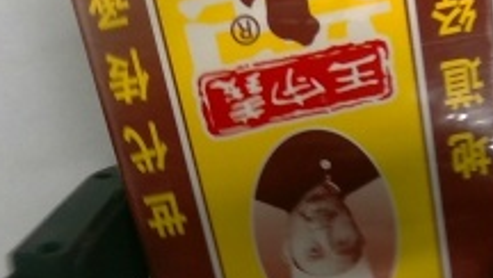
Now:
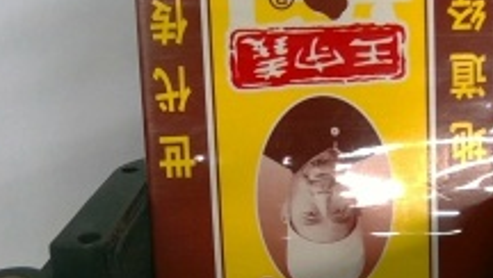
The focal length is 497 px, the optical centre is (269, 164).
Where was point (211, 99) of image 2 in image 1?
moved
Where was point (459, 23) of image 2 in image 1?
moved
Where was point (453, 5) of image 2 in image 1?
moved
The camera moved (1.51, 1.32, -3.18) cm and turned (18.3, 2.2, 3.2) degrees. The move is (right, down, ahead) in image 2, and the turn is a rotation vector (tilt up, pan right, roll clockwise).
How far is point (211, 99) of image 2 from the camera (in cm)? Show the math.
In image 1: it moved, so can't triangulate
Estimated depth ≈ 7.8 cm
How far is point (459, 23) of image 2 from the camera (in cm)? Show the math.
In image 1: it moved, so can't triangulate
Estimated depth ≈ 7.5 cm
